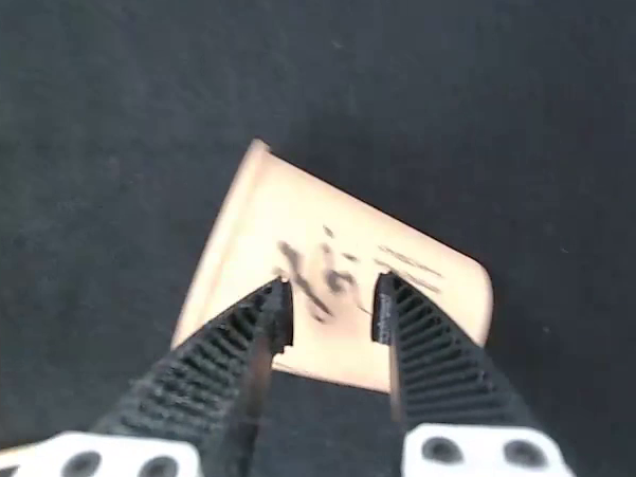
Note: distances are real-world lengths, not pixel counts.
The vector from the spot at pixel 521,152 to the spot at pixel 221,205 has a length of 0.125 metres.
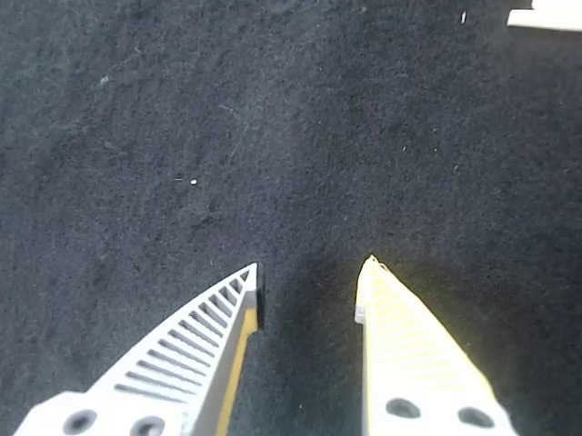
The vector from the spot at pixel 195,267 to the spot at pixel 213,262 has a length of 0.007 metres.
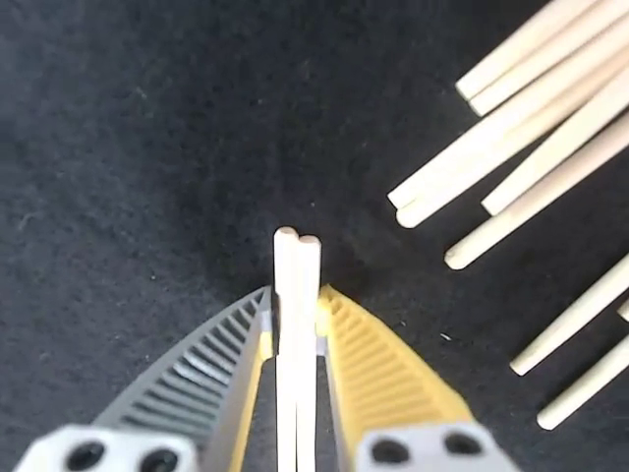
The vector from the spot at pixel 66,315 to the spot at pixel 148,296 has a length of 0.023 metres.
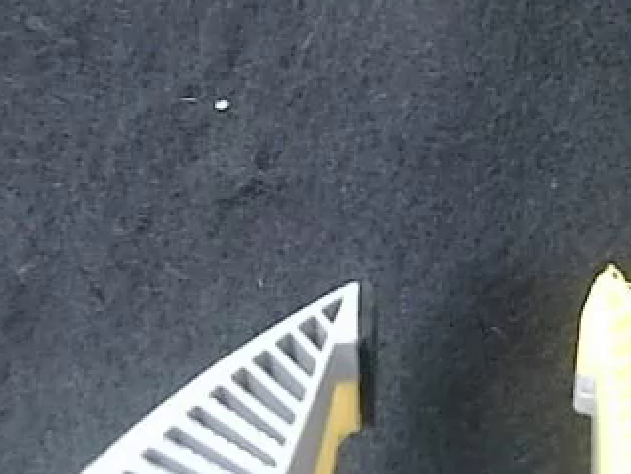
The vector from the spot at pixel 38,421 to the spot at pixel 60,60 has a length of 0.065 metres.
